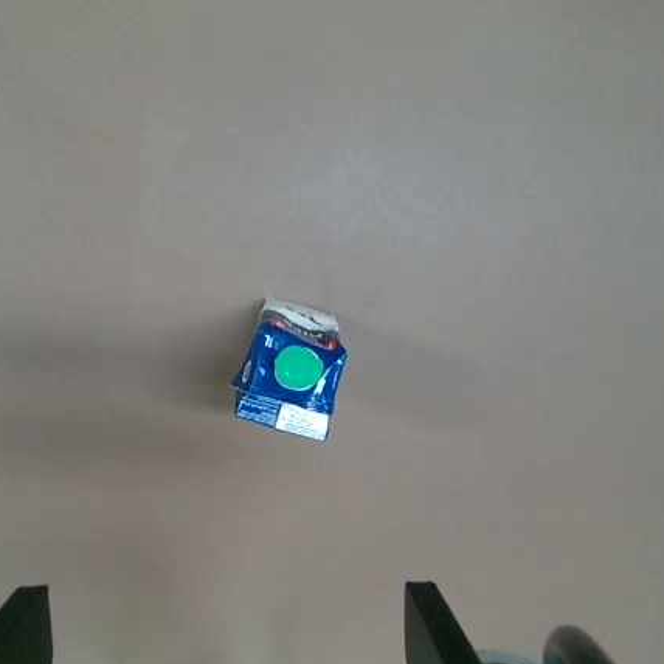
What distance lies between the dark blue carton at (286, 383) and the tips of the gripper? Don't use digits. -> Twenty-eight centimetres.
